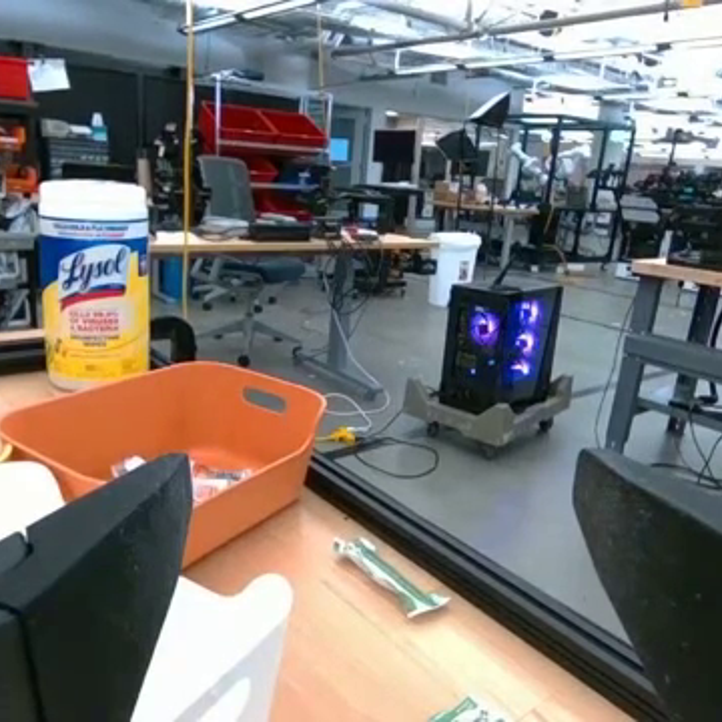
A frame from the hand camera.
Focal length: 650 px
> Let's figure out how wide the computer case seen at column 504, row 317 is. Use centimeters. Tell me briefly.
In reality, the computer case seen at column 504, row 317 is 44 cm wide.
> what is distance of the computer case seen at column 504, row 317 to the camera
Use centimeters. Tell me briefly.
The computer case seen at column 504, row 317 is at a depth of 240 cm.
